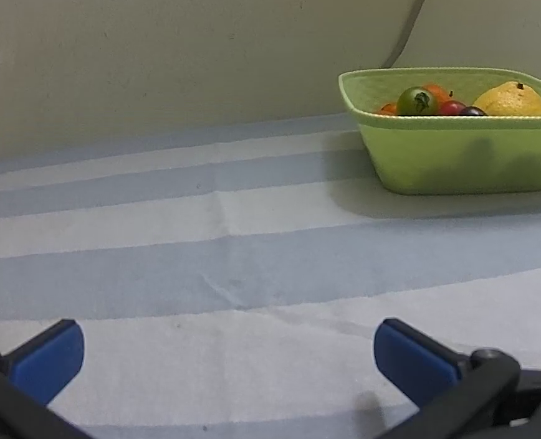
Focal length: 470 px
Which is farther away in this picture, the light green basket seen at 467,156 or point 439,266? light green basket seen at 467,156
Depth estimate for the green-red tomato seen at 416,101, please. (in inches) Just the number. 11.2
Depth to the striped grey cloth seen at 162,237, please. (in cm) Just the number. 26.6
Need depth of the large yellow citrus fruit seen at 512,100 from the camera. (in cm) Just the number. 25.9
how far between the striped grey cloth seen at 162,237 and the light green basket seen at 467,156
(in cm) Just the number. 18.7
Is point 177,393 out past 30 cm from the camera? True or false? False.
